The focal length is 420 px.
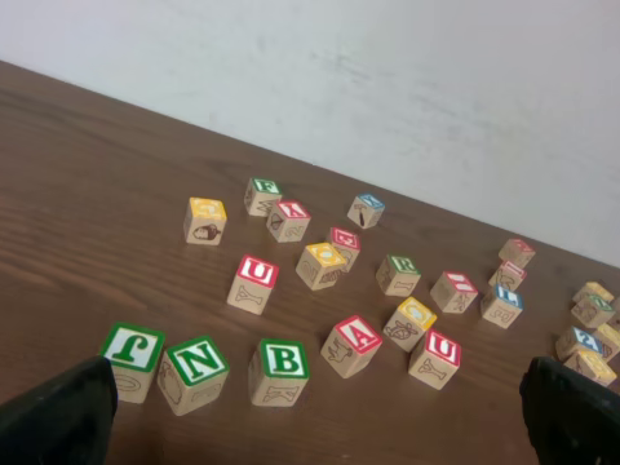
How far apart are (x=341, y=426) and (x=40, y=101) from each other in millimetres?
481

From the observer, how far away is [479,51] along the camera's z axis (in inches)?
21.49

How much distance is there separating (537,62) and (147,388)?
600 millimetres

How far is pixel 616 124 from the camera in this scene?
604 millimetres

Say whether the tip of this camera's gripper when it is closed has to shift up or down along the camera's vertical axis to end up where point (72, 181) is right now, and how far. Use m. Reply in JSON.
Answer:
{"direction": "up", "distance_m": 0.081}

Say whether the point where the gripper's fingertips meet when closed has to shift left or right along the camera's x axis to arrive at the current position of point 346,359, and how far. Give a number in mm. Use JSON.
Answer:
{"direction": "right", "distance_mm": 27}

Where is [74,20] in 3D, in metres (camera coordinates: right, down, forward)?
(-0.290, -0.262, 0.516)

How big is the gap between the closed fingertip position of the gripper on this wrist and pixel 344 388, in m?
0.228

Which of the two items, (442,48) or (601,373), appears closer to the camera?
(601,373)

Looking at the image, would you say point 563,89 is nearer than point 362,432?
No

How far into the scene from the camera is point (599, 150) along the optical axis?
626 mm

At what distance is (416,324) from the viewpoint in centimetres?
35.0

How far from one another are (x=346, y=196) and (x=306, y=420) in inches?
13.81

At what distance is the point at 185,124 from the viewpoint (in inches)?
22.65

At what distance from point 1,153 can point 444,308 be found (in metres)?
0.451

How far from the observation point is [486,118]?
0.593 m

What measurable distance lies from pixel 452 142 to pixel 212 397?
50.3cm

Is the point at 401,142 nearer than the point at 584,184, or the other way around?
the point at 401,142

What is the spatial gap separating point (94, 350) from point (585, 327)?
1.804 feet

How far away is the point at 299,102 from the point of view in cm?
57.6

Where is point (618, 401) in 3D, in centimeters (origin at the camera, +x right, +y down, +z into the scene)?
(5.3, 2.9, 7.1)

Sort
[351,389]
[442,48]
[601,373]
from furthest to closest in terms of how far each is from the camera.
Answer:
[442,48]
[601,373]
[351,389]

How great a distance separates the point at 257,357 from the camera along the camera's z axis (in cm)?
27.3

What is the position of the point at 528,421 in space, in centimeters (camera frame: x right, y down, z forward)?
(5.2, 4.5, 9.7)

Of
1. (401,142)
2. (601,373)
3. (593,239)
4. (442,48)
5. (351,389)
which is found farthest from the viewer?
(593,239)

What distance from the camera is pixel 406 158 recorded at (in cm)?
62.3

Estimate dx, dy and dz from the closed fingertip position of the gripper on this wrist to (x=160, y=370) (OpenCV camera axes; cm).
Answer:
(-8.9, 4.8, 15.4)
